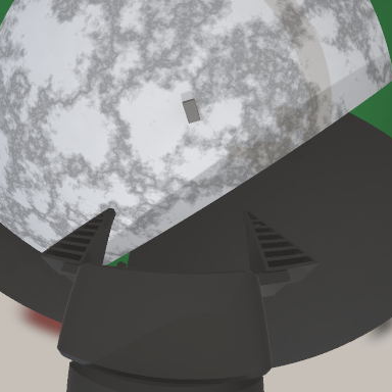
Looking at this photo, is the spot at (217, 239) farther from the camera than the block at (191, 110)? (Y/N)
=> Y
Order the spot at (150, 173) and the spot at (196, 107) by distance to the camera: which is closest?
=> the spot at (196, 107)
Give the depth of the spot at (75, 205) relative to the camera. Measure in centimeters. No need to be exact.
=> approximately 48 cm
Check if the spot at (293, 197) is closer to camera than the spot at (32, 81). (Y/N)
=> N
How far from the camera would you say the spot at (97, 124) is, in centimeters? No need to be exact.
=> approximately 33 cm
